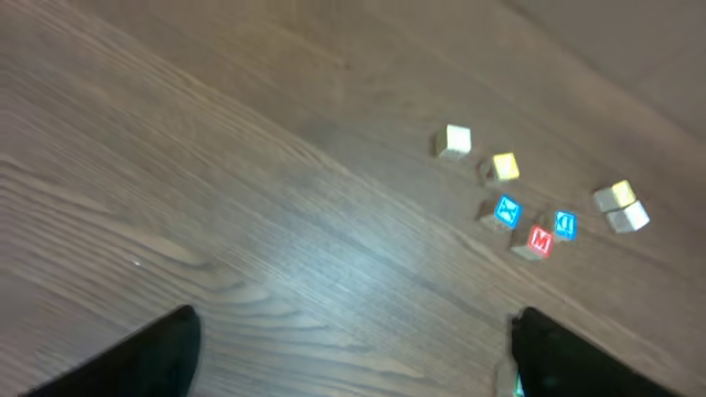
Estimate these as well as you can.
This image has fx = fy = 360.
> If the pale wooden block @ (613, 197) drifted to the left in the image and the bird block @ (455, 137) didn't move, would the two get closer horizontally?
Yes.
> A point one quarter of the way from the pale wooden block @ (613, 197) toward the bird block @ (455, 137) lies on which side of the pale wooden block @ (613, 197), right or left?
Left.
